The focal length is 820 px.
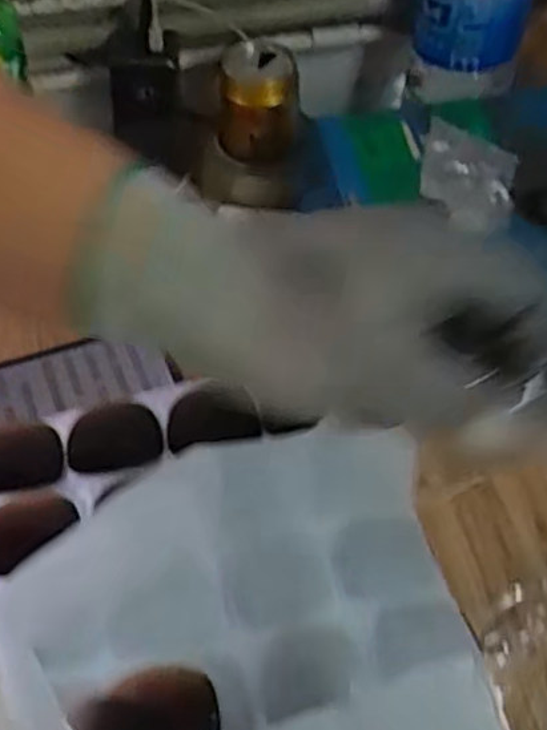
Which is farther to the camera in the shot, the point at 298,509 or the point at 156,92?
the point at 156,92

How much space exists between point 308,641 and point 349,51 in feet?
1.87

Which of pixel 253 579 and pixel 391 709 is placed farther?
pixel 253 579

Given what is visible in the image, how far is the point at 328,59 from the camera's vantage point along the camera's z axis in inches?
30.85

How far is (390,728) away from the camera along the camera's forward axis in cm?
32.7

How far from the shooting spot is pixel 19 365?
1.949 ft

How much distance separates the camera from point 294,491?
0.45 meters

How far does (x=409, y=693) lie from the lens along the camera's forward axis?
324 mm

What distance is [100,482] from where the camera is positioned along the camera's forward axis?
1.481ft

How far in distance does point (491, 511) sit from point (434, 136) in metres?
0.26

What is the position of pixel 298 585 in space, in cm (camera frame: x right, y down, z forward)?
(1.2, 11.4, 42.5)

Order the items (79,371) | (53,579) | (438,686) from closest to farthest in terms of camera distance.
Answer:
(438,686)
(53,579)
(79,371)

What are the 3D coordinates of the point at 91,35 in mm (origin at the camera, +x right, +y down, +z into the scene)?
(-149, -268, 662)

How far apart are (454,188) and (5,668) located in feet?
1.50

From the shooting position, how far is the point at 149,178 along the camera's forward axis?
0.917ft

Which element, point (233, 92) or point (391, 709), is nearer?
point (391, 709)

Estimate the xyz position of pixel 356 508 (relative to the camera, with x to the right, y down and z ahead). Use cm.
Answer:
(4.4, 7.7, 44.7)

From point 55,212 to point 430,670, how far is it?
221 millimetres

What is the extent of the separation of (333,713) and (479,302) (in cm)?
17.7

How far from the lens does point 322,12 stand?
724 millimetres

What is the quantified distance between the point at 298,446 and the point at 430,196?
0.28 metres

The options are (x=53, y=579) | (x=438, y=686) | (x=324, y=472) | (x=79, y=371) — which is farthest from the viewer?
(x=79, y=371)

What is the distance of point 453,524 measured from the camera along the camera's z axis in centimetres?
56.9
